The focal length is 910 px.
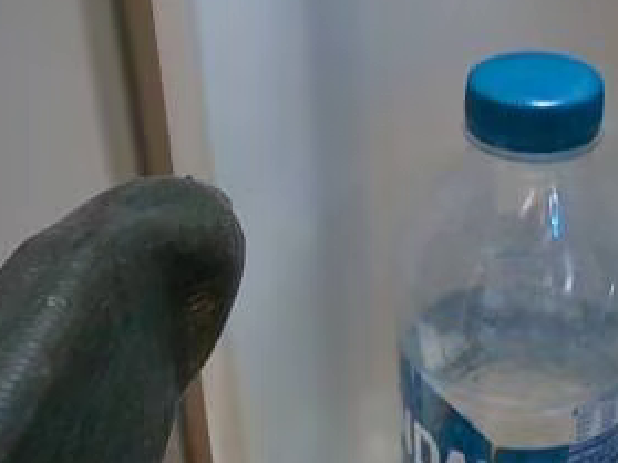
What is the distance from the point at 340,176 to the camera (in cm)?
27.1

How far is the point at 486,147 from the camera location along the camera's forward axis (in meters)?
0.188

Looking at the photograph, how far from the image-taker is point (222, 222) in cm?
9.7

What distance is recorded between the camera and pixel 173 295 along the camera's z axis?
8.9cm

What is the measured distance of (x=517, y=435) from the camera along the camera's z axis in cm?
20.8

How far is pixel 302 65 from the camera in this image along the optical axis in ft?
0.818

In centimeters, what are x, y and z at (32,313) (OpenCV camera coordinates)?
(-2.0, 0.6, 7.1)

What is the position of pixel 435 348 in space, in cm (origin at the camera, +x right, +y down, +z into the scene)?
(3.0, 2.8, 21.7)

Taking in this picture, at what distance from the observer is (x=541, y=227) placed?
20.5cm

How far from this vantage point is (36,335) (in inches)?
2.71

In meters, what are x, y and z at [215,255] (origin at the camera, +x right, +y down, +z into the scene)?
(-0.009, 0.002, 0.096)

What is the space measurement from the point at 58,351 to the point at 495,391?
0.154 meters

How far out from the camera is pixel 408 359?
8.95 inches
